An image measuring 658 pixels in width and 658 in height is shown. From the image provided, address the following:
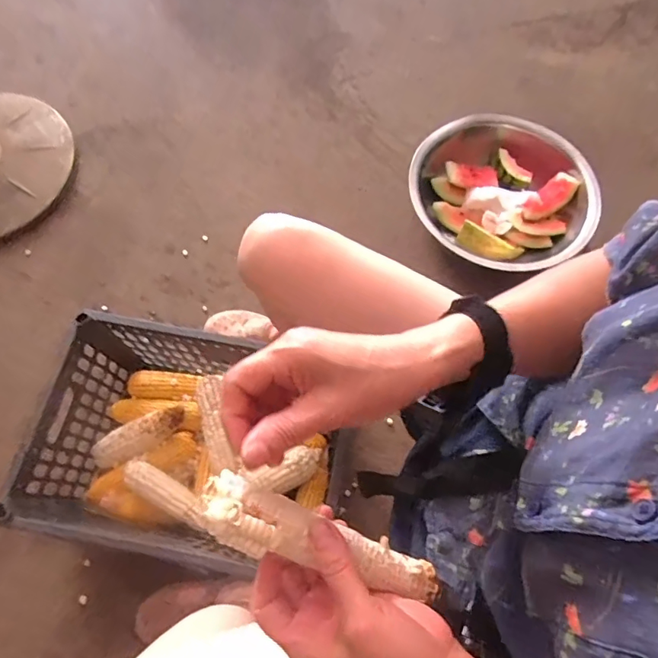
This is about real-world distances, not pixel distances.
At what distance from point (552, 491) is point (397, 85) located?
1.135 m

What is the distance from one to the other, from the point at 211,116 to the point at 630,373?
3.787 ft

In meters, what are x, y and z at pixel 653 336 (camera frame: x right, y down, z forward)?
(0.174, 0.004, 0.256)

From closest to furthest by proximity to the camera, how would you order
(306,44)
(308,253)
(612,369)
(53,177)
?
(612,369)
(308,253)
(53,177)
(306,44)

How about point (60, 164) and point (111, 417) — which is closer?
point (111, 417)

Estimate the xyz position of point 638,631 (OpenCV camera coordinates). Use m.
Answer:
(0.144, 0.141, 0.227)

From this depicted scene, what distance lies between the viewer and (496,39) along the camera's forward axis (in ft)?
3.953

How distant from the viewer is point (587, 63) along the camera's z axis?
112.5 cm

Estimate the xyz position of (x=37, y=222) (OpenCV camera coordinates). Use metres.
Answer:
(-0.644, -0.235, 1.060)

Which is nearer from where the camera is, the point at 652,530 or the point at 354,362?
the point at 652,530

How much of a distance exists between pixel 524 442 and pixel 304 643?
22.4 centimetres

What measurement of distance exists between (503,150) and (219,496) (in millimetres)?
970

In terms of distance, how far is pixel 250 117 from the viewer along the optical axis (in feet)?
3.793

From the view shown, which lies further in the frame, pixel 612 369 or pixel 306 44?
pixel 306 44

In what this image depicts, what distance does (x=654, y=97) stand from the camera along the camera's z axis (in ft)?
3.829

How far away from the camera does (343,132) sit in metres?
1.126

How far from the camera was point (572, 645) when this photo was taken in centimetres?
26.0

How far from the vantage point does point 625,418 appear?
26.6cm

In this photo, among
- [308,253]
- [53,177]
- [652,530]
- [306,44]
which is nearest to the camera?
[652,530]

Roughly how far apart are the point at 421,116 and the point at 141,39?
2.658ft

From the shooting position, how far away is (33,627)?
783 millimetres

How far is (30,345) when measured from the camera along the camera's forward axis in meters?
0.980

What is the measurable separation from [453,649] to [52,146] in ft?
4.053
